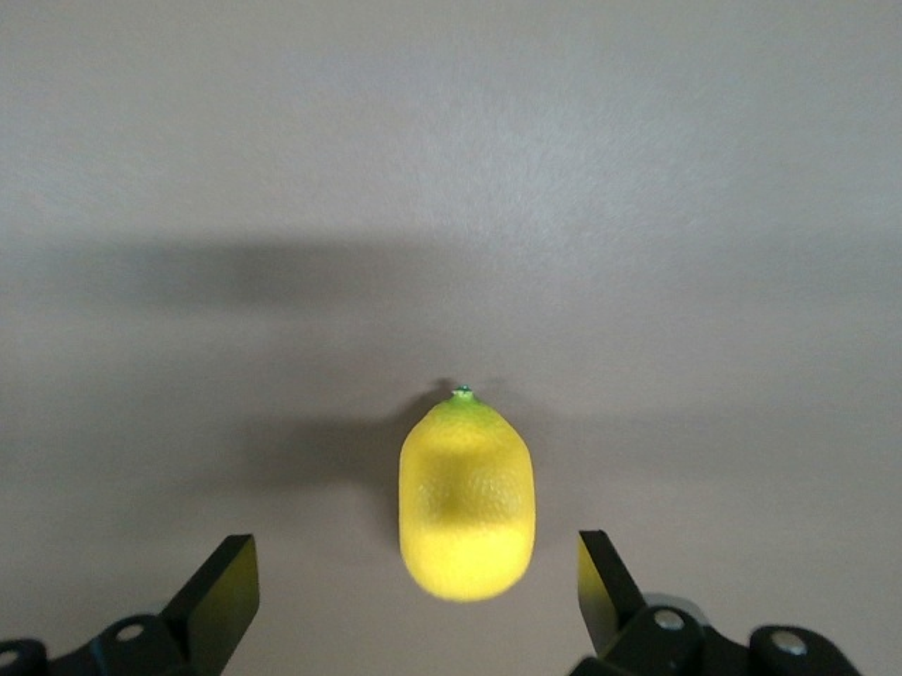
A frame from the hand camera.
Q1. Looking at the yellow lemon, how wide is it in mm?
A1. Around 54 mm

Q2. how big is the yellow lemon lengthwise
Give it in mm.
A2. Around 88 mm

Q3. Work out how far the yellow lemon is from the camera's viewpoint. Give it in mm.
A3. Around 201 mm

